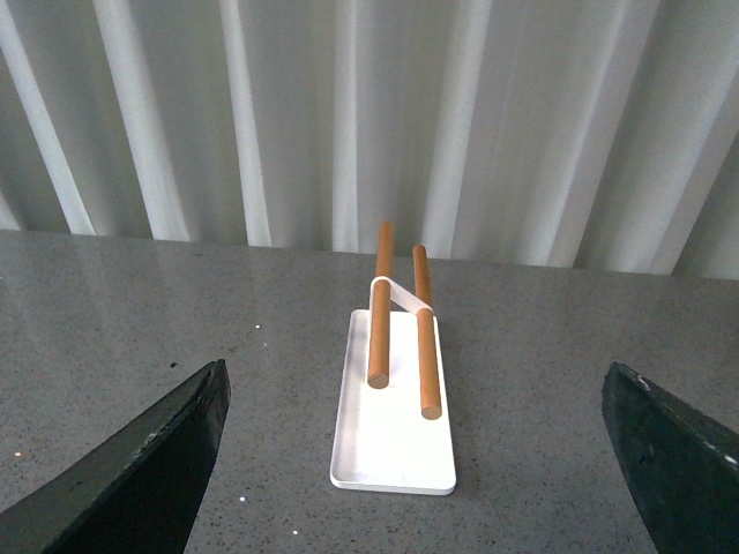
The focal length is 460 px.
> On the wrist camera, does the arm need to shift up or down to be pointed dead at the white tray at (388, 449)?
Down, in its own frame.
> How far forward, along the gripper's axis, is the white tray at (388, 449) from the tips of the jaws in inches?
8.3 inches or so.
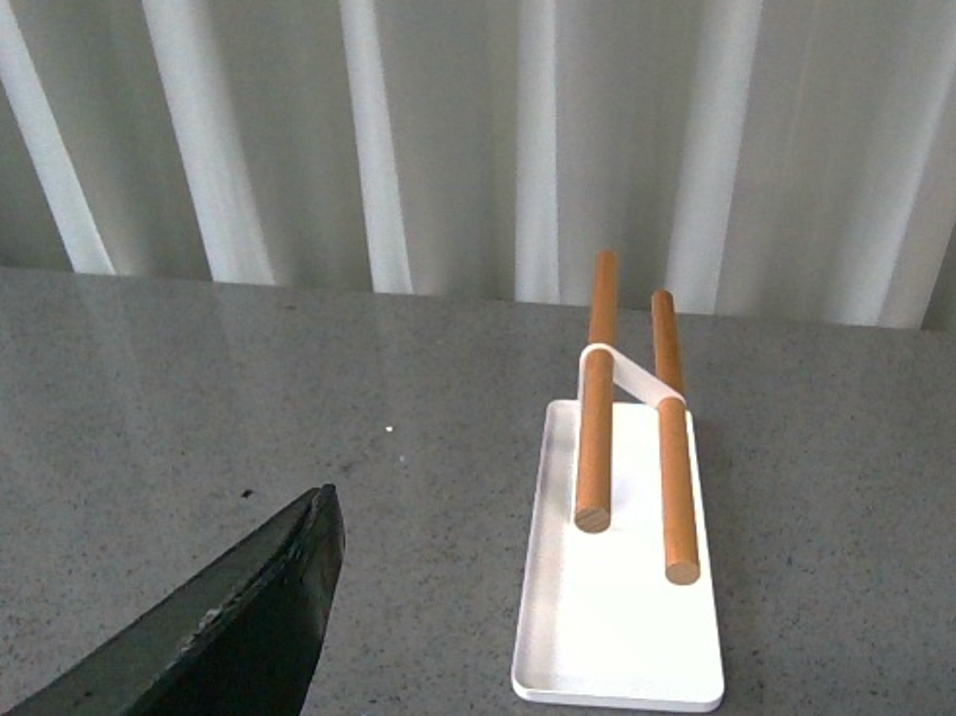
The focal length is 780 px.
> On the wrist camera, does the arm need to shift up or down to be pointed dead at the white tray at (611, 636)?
Down, in its own frame.
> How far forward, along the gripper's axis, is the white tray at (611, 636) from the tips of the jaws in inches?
8.3 inches or so.
